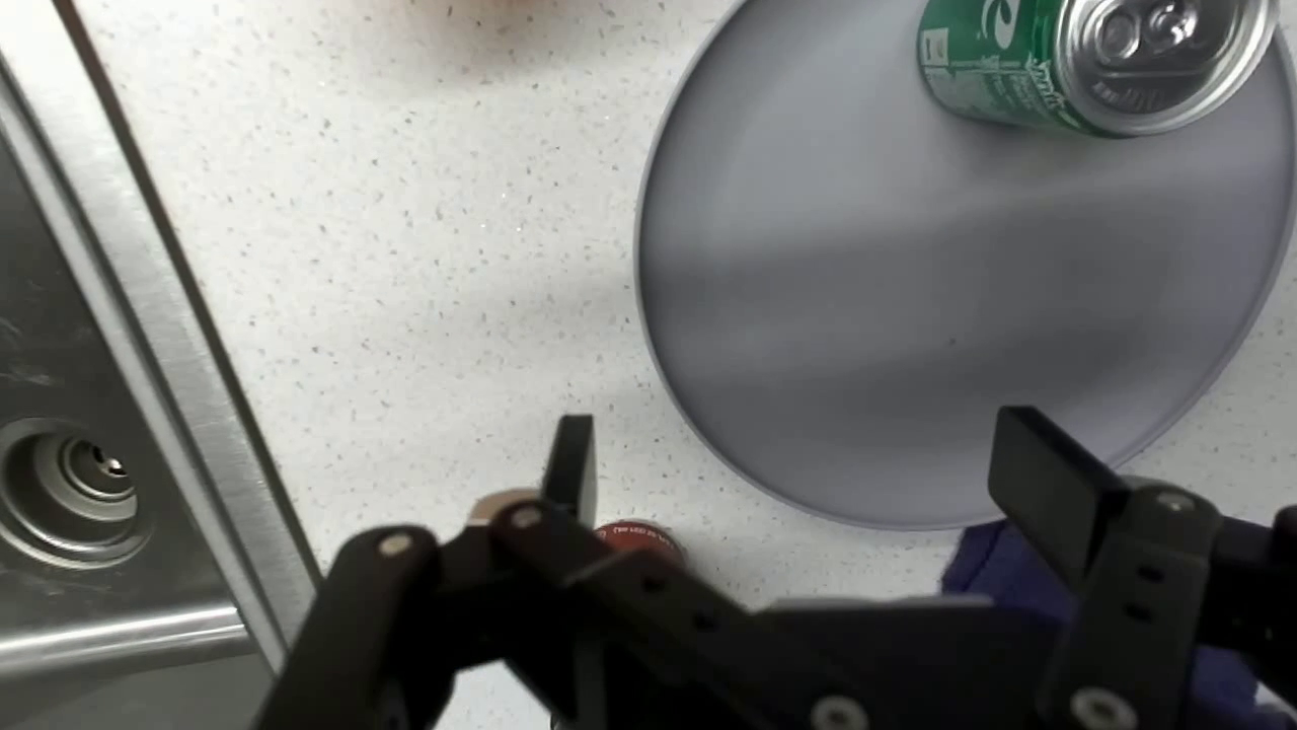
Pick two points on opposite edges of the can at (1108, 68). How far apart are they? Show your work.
Real size ≈ 10.5 cm
Opposite edges: (921, 68), (1253, 68)
Size in the image = 1253 - 921 = 332 px
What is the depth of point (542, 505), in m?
0.12
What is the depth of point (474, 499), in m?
0.35
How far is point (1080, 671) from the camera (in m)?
0.07
